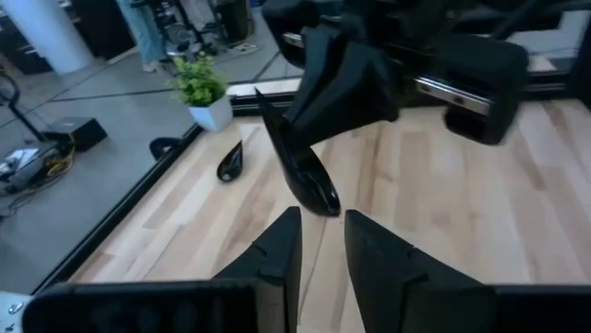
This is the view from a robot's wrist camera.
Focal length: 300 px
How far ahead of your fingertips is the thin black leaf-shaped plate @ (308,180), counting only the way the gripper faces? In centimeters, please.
7.4 cm
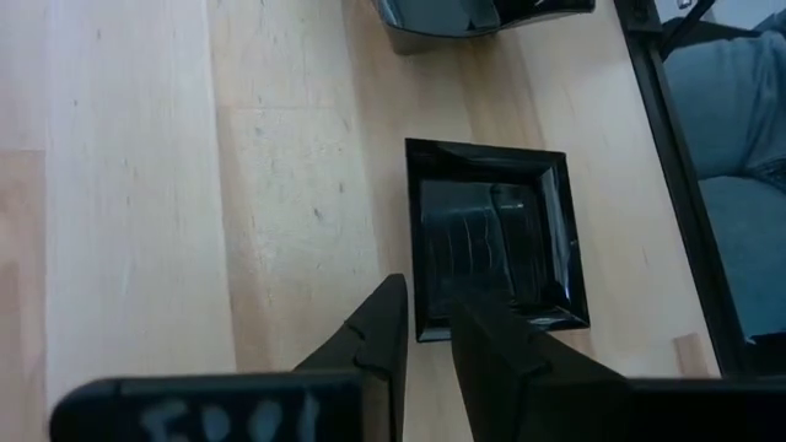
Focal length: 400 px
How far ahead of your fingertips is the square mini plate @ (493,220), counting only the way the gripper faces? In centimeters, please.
3.3 cm
